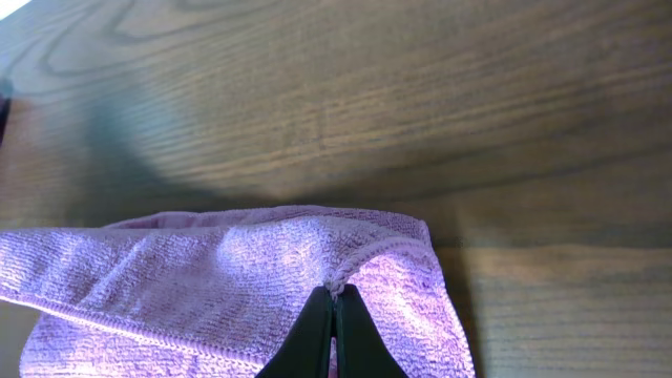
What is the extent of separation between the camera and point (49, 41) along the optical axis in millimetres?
372

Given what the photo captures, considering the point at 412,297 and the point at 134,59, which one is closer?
the point at 412,297

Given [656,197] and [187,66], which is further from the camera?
[187,66]

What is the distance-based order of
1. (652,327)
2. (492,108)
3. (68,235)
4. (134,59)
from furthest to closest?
(134,59) → (68,235) → (492,108) → (652,327)

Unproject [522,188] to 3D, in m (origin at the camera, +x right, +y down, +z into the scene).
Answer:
(0.088, 0.001, 0.158)

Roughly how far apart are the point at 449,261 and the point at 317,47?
6.01 inches

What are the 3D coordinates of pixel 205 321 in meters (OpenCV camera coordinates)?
(-0.064, 0.068, 0.170)

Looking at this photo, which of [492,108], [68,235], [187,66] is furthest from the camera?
[187,66]

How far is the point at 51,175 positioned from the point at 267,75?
0.832 feet

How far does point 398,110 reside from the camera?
0.622ft

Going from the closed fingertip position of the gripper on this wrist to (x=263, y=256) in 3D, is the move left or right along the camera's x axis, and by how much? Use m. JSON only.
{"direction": "left", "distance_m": 0.037}

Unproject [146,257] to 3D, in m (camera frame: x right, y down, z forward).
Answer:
(-0.111, 0.042, 0.202)

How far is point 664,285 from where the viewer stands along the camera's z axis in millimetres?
132

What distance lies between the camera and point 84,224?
29.2 cm

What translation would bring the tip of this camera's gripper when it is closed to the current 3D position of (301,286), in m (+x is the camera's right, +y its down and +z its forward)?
(-0.015, 0.012, 0.068)

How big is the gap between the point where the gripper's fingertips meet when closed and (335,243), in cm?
6.4

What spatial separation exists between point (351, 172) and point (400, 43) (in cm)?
8.0

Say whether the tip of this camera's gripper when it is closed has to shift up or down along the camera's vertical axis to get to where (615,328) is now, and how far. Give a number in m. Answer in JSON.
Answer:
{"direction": "down", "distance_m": 0.022}

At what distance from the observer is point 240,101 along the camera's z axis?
0.786 feet

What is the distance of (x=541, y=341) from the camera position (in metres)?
0.145

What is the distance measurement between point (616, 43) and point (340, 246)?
0.154 m

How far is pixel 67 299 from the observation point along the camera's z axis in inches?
7.63

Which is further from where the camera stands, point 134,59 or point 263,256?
point 134,59

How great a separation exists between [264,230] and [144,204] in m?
0.134

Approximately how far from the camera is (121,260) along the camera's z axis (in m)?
0.204

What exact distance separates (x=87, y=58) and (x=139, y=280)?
26.4 cm

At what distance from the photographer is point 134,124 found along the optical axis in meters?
0.285
